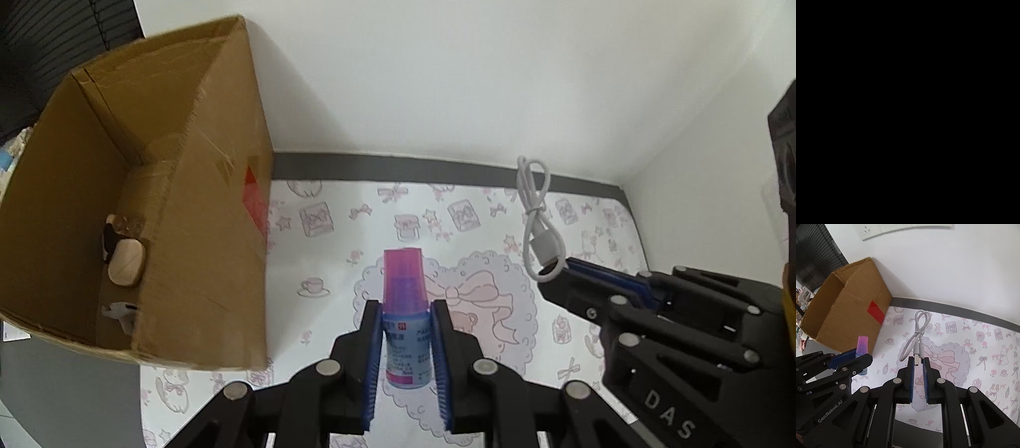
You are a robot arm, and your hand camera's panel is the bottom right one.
**How far is the spot at pixel [954, 280] from me, looking through this camera? (in millimeters) No need to be exact.**
242 mm

**What distance separates the red sticker at pixel [875, 312] from the camera? (in millimeters) No need to be exact.**
330 mm

**Which lies at a shorter distance from the camera: the spot at pixel [958, 316] or the spot at pixel [999, 287]?**
the spot at pixel [999, 287]

**Give me the depth of the spot at pixel [1001, 303]. (in millimeters) No need to be exact.**
223 mm

**What's the range from the camera to the spot at pixel [892, 375]? (in millimeters) No need to be exact.**
307 mm

**How far does the red sticker at pixel [875, 312] sit from the spot at pixel [958, 316]? (in millimeters) No need to be exact.**
277 mm

